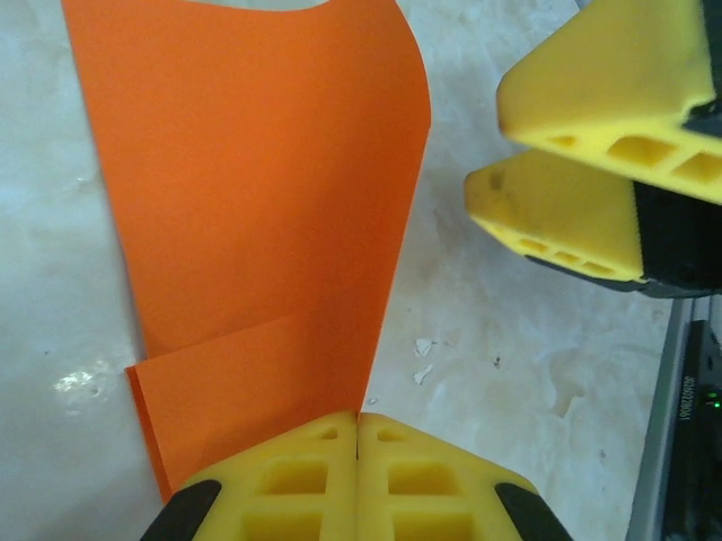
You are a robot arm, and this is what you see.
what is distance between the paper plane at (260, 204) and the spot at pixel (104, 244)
43 millimeters
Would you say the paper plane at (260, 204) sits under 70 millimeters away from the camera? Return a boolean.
false
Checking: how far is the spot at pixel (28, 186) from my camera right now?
99 millimeters
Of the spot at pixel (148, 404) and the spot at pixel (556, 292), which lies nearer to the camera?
the spot at pixel (148, 404)
